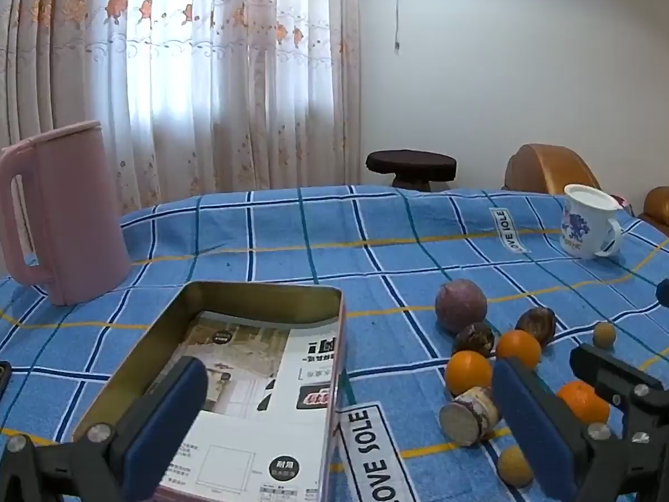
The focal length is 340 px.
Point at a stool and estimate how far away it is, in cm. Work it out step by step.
Location: (410, 167)
Endpoints: (365, 163), (455, 175)
Size in pixels = sqrt((455 - 365)**2 + (175 - 163)**2) = 91 px
Actual size ~ 59.5 cm
Depth = focal length * actual size / size in pixels = 340 * 59.5 / 91 = 222.3 cm
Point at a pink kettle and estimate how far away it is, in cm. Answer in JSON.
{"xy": [60, 215], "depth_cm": 29.3}
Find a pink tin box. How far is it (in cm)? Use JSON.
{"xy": [222, 411], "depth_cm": 21.9}
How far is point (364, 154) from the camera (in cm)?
266.2
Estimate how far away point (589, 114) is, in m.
1.928
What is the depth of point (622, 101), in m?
1.768
